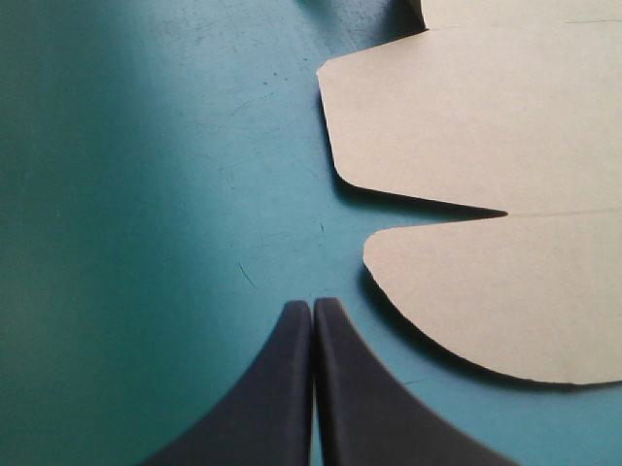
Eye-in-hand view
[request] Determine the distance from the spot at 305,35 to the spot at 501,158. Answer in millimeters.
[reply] 192mm.
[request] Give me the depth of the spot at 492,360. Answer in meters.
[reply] 0.246m.
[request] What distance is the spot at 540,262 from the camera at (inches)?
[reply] 11.0in.
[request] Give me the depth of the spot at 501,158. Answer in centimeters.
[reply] 32.6cm.
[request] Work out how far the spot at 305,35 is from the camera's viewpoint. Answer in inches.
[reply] 16.1in.
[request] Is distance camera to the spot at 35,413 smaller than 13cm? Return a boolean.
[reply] False
